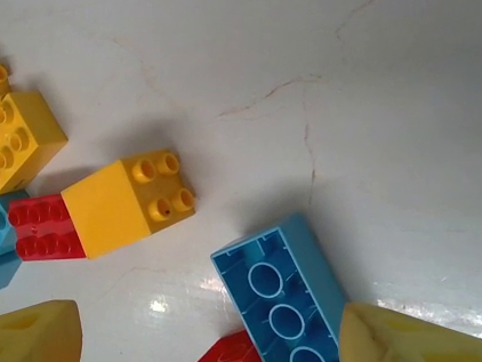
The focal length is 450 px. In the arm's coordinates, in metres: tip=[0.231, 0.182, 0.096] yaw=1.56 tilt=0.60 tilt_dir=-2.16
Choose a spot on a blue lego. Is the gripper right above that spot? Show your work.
Blue lego: at (276, 274)
Going straight down, the gripper lands at: (325, 224)
Gap right in the picture ≈ -0.012 m
Gap up in the picture ≈ -0.017 m
Picture right, in the arm's axes = (cos(yaw), sin(yaw)) = (cos(1.56), sin(1.56)) = (0.011, 1.000)
Picture up, in the arm's axes = (-sin(yaw), cos(yaw)) = (-1.000, 0.011)
Move = gap right × picture right + gap up × picture up = -0.012 × (0.011, 1.000) + (-0.017) × (-1.000, 0.011) = (0.017, -0.012) m
New position = tip + move = (0.231, 0.182) + (0.017, -0.012) = (0.248, 0.170) m
Length of the move = √(0.017² + (-0.012)²) = 0.021 m
Lined up (within 0.02 m)? 0.021 ≥ 0.02, so no
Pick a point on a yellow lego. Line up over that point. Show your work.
Yellow lego: at (136, 196)
Going straight down, the gripper lands at: (325, 224)
Gap right in the picture ≈ -0.063 m
Gap up in the picture ≈ 0.009 m
Picture right, in the arm's axes = (cos(yaw), sin(yaw)) = (cos(1.56), sin(1.56)) = (0.011, 1.000)
Picture up, in the arm's axes = (-sin(yaw), cos(yaw)) = (-1.000, 0.011)
Move = gap right × picture right + gap up × picture up = -0.063 × (0.011, 1.000) + 0.009 × (-1.000, 0.011) = (-0.010, -0.063) m
New position = tip + move = (0.231, 0.182) + (-0.010, -0.063) = (0.221, 0.119) m
Length of the move = √((-0.010)² + (-0.063)²) = 0.064 m
Lined up already (within 0.02 m)? 0.064 ≥ 0.02, so no
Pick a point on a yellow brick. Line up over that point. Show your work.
Yellow brick: at (22, 135)
Going straight down, the gripper lands at: (325, 224)
Gap right in the picture ≈ -0.140 m
Gap up in the picture ≈ 0.028 m
Picture right, in the arm's axes = (cos(yaw), sin(yaw)) = (cos(1.56), sin(1.56)) = (0.011, 1.000)
Picture up, in the arm's axes = (-sin(yaw), cos(yaw)) = (-1.000, 0.011)
Move = gap right × picture right + gap up × picture up = -0.140 × (0.011, 1.000) + 0.028 × (-1.000, 0.011) = (-0.030, -0.140) m
New position = tip + move = (0.231, 0.182) + (-0.030, -0.140) = (0.201, 0.042) m
Length of the move = √((-0.030)² + (-0.140)²) = 0.143 m
Lined up already (within 0.02 m)? 0.143 ≥ 0.02, so no
